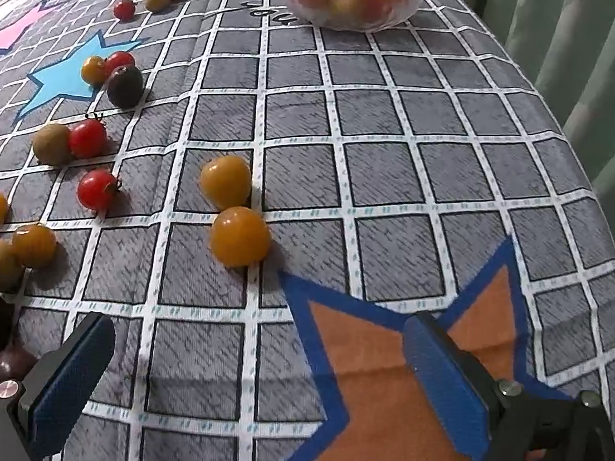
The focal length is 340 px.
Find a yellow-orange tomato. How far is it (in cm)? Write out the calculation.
Position in the image: (239, 233)
Edges: (240, 206), (240, 267)
Span in the image = 267 − 206 = 61 px
Physical span ≈ 2.3 cm
Depth = focal length × physical span / span in the image = 340 × 2.3 / 61 = 12.8 cm
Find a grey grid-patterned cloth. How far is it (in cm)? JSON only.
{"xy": [397, 152], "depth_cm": 15.7}
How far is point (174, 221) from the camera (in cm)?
14.8
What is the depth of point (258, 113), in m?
0.182
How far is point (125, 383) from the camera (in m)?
0.112
